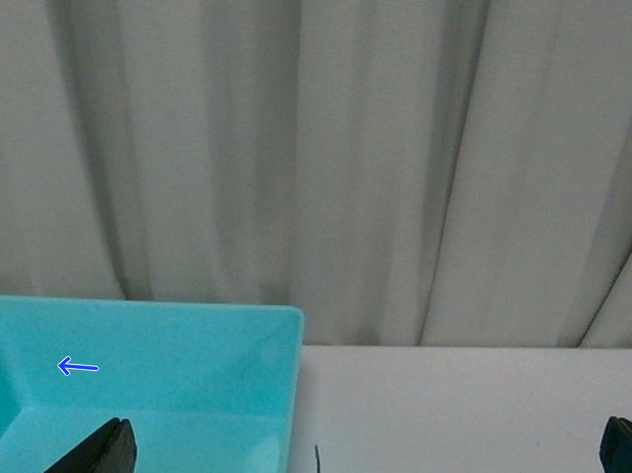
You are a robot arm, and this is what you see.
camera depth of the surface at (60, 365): 457 mm
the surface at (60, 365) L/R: left
